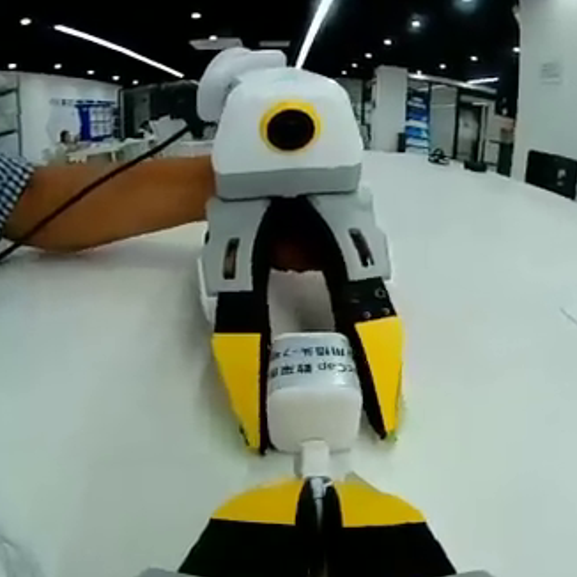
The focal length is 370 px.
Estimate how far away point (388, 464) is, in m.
0.141
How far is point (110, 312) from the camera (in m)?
0.242
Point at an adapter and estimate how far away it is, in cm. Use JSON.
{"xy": [310, 388], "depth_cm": 13.2}
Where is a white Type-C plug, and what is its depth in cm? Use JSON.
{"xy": [314, 464], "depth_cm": 12.9}
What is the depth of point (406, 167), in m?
1.115
